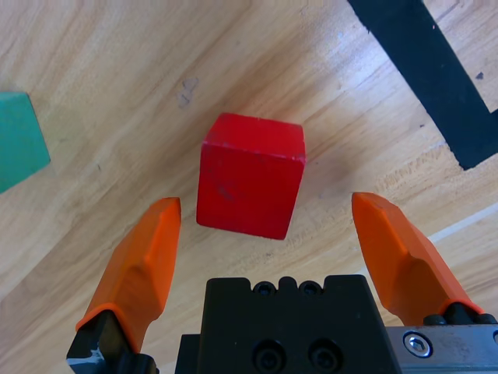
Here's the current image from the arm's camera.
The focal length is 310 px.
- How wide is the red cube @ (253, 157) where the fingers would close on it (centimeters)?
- 3.9 centimeters
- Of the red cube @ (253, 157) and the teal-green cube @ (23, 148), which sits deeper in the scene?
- the teal-green cube
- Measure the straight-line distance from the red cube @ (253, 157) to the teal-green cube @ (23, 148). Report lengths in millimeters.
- 126 millimeters
